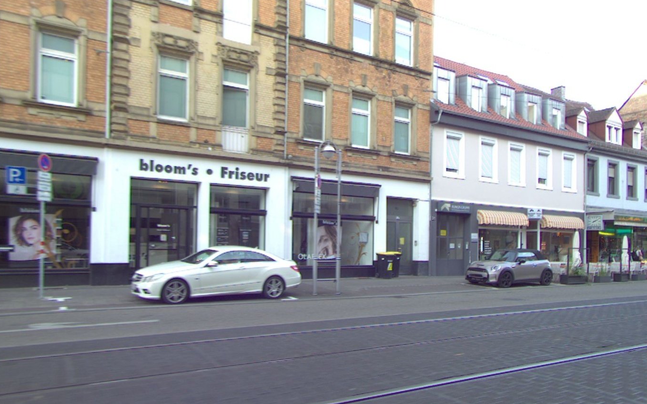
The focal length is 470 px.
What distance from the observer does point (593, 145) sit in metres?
28.5

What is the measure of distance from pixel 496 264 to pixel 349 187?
20.9 ft

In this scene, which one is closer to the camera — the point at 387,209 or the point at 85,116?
the point at 85,116

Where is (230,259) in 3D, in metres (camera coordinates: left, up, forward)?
(2.57, -1.54, 12.76)

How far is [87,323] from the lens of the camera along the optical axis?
26.6 ft

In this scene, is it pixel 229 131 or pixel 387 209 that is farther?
pixel 387 209

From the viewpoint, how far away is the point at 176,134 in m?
15.7

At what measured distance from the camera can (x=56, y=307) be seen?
9.85 meters

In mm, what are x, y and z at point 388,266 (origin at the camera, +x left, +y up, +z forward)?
(-2697, -2604, 19439)

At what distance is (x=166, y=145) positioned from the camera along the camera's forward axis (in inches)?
600

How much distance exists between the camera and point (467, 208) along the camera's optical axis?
2281 cm

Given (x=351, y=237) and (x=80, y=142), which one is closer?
(x=80, y=142)

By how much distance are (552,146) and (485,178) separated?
5950 millimetres

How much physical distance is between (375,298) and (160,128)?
8.72 metres

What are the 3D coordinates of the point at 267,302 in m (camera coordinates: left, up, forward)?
(1.43, -2.48, 11.78)

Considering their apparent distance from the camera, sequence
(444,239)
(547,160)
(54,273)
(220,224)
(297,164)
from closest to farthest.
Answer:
(54,273) → (220,224) → (297,164) → (444,239) → (547,160)

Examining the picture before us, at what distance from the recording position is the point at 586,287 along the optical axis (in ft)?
55.3

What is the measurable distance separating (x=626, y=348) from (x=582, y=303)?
17.5ft

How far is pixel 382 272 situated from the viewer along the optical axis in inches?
769

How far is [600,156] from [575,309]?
23.1m

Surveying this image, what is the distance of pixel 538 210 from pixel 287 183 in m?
15.0

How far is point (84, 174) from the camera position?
14886mm

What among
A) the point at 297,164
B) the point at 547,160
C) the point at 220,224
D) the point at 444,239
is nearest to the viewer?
the point at 220,224
